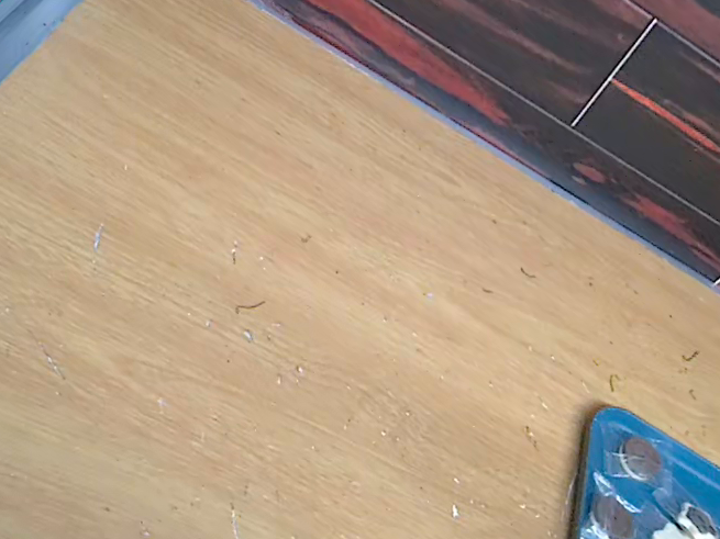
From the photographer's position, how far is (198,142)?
54.5 centimetres

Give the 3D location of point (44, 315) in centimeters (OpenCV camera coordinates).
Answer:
(-17.3, 2.6, 40.9)

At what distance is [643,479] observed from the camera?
51.8 cm

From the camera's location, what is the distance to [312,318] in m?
0.489

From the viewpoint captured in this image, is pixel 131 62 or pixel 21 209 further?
pixel 131 62

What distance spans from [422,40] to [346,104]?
0.083 metres

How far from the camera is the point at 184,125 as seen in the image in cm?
54.9

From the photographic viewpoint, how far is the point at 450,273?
1.885 feet

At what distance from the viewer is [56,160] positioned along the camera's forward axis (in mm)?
479

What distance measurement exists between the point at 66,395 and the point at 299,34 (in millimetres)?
397

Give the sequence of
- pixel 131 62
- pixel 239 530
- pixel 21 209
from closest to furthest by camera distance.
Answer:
pixel 239 530, pixel 21 209, pixel 131 62

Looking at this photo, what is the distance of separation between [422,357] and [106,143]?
250 mm

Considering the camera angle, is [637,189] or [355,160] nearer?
[355,160]

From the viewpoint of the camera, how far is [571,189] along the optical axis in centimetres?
72.0

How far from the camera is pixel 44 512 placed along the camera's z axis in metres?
0.345

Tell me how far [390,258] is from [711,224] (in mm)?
349

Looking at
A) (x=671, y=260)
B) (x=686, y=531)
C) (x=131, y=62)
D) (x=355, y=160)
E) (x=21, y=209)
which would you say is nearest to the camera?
(x=21, y=209)

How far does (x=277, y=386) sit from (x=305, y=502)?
0.234 feet

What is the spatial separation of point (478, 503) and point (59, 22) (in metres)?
0.430

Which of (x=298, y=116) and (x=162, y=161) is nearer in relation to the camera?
(x=162, y=161)

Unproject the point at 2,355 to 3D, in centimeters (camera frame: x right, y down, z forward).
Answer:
(-18.5, 4.4, 38.5)

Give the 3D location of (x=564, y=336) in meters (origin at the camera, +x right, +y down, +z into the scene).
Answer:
(0.165, 0.053, 0.589)

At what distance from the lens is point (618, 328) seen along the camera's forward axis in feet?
2.046
